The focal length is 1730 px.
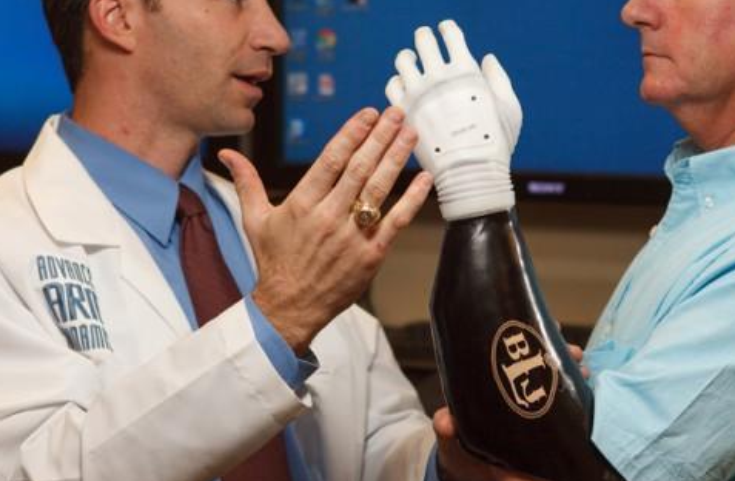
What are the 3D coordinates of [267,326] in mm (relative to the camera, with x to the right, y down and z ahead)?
(-84, 72, 1460)

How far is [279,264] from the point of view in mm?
1447

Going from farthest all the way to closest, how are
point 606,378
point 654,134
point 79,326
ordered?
point 654,134 > point 79,326 > point 606,378

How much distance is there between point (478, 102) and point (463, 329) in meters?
0.18

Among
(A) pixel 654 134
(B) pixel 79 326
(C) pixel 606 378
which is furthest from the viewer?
(A) pixel 654 134

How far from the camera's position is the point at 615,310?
1600 mm

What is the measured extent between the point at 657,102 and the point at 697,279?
0.22m

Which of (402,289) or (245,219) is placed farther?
(402,289)

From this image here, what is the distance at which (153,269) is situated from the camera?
1.76m

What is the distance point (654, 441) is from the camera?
134 cm

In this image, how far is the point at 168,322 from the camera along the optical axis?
173cm

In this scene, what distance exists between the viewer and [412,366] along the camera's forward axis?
273 cm

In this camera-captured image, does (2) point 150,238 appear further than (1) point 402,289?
No

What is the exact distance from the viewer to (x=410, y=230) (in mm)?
3019

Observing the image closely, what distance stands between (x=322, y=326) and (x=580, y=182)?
54.7 inches

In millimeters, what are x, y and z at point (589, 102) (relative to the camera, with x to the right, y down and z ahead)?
(359, -223, 2784)

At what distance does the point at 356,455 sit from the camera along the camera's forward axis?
186 centimetres

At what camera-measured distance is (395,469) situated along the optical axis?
6.09 feet

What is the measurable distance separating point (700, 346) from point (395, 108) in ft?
1.04

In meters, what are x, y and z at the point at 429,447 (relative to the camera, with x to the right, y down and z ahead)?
(0.07, 0.22, 1.82)

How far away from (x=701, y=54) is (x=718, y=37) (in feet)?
0.07

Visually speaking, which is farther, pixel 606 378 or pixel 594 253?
pixel 594 253

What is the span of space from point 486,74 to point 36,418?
504mm
